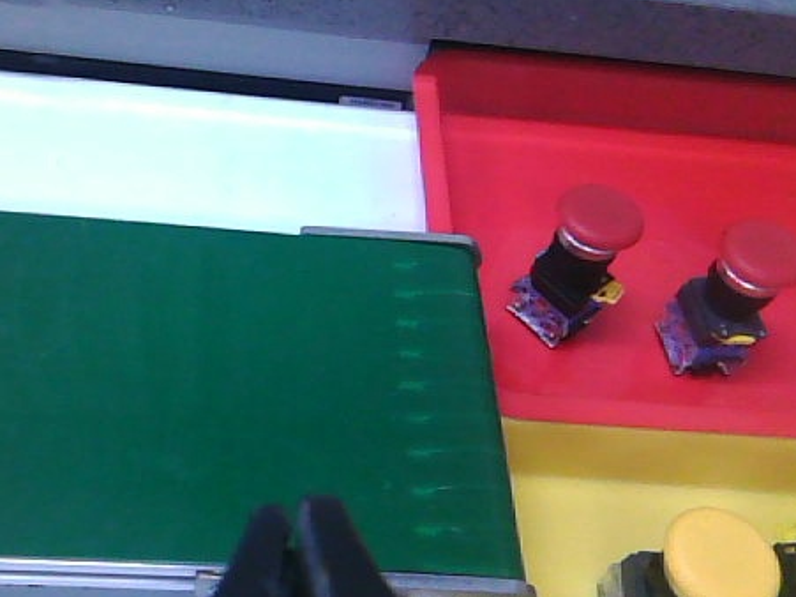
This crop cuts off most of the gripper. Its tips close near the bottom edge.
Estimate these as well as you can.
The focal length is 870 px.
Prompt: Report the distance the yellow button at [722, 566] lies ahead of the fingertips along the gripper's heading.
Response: That'd be 5.7 in.

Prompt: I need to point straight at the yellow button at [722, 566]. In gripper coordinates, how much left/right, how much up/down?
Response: It's 5.4 in right and 4.0 in down.

